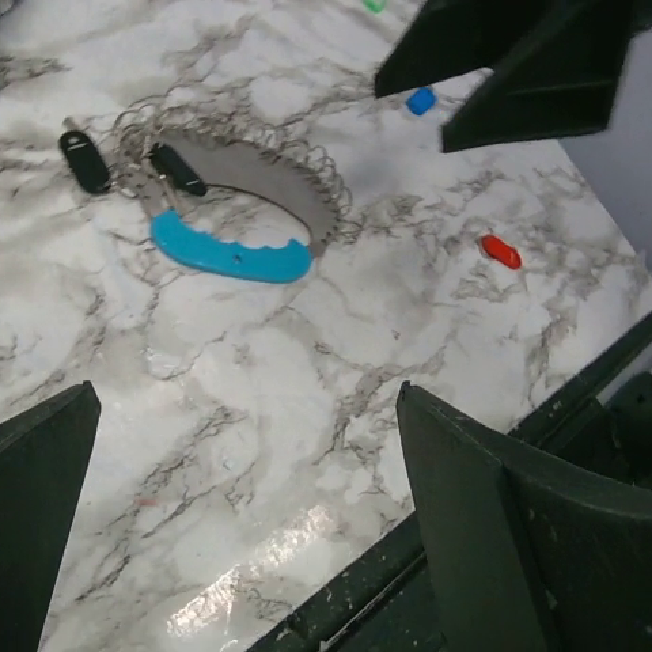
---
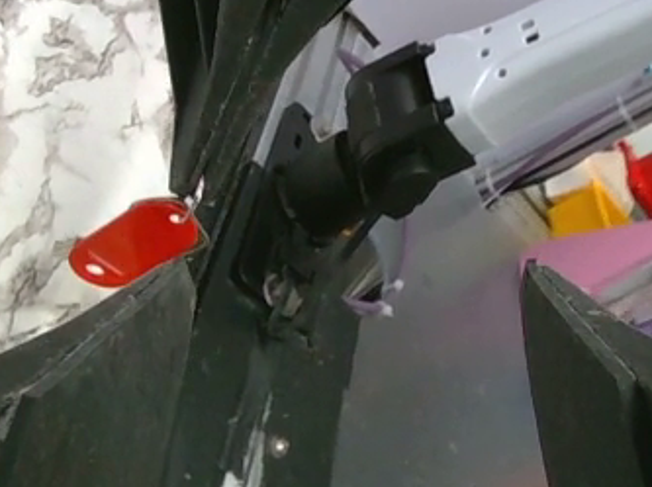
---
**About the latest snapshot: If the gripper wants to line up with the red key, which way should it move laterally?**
Left

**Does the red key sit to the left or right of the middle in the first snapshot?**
Right

